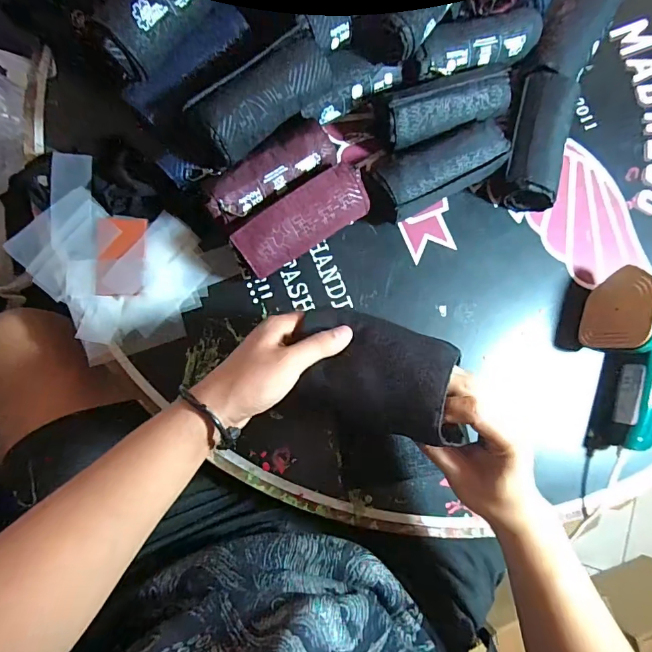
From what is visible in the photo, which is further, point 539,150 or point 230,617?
point 539,150

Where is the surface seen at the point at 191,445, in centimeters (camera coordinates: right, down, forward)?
(-10.1, 9.0, 31.0)

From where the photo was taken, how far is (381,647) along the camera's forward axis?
316mm

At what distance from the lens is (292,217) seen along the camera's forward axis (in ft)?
1.381

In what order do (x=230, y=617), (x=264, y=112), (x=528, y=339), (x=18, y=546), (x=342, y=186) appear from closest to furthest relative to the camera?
(x=18, y=546) < (x=230, y=617) < (x=264, y=112) < (x=342, y=186) < (x=528, y=339)

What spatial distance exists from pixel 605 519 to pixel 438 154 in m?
0.989

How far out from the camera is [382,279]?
0.477 m

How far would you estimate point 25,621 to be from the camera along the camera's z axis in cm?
25.8

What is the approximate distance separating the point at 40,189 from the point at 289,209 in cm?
27.2

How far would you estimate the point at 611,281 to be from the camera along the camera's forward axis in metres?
0.461

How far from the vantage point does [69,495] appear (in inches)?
11.23

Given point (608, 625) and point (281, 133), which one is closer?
point (608, 625)

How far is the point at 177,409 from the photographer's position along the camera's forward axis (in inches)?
12.07

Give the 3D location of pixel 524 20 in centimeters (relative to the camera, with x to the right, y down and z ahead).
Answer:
(22.1, -34.1, 46.2)

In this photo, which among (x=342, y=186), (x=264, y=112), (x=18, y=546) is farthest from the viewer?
(x=342, y=186)

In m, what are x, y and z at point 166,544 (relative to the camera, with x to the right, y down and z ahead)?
(-0.158, 0.217, 0.411)

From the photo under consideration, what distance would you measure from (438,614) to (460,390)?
0.892ft

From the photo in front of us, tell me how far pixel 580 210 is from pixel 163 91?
48.6cm

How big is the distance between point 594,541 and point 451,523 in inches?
30.49

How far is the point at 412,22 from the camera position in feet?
1.329

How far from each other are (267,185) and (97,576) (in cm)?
36.4

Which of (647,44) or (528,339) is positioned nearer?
(528,339)

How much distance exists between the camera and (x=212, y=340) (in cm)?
45.3
